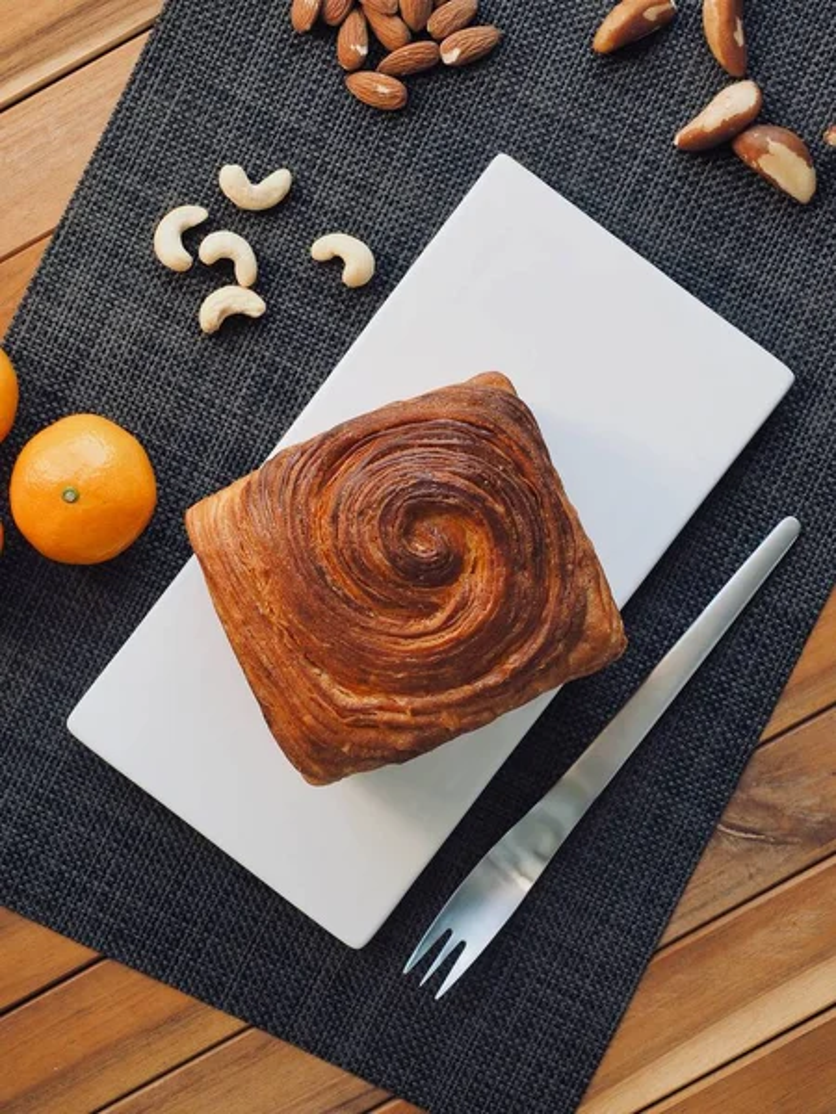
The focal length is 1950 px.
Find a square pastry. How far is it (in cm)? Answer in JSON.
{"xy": [405, 578], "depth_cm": 62.2}
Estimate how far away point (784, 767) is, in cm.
72.1
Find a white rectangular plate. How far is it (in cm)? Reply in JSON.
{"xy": [610, 457], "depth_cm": 69.9}
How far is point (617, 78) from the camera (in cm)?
71.6
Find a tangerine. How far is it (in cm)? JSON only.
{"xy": [82, 491], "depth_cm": 66.3}
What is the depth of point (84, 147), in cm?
72.0
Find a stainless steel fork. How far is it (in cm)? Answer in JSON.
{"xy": [586, 778], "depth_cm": 70.6}
